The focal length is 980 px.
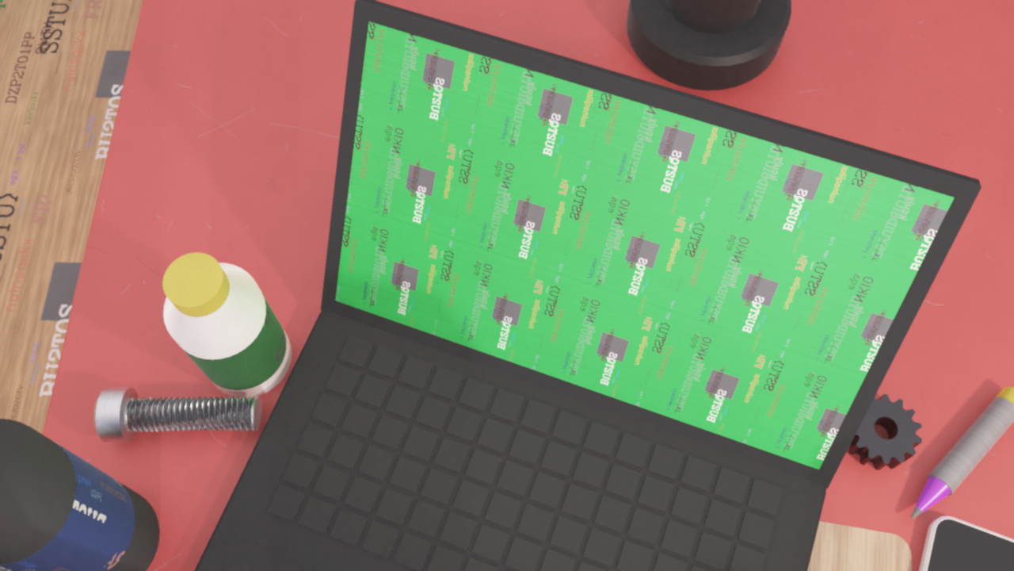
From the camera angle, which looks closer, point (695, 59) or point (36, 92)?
point (695, 59)

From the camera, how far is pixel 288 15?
0.70 metres

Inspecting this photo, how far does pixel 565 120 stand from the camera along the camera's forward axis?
488 millimetres

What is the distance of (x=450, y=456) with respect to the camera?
0.55 metres

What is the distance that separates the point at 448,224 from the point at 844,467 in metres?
0.27

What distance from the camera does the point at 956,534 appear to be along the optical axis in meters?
0.54

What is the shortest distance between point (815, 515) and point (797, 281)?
0.14 meters

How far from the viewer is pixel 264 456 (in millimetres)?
556

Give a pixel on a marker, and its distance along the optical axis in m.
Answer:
[968, 451], 0.552 m

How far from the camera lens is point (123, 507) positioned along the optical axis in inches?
19.84

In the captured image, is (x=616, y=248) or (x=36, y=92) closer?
(x=616, y=248)

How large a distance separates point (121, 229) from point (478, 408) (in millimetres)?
263

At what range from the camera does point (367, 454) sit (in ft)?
1.82

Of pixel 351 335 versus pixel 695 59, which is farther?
pixel 695 59

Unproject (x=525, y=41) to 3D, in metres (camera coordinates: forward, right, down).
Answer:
(0.690, 0.013, -0.171)

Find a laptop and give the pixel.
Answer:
(579, 322)

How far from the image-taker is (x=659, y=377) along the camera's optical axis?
54.4 centimetres

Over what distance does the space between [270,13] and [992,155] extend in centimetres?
50.3

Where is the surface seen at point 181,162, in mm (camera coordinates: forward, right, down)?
(652, -215, -81)
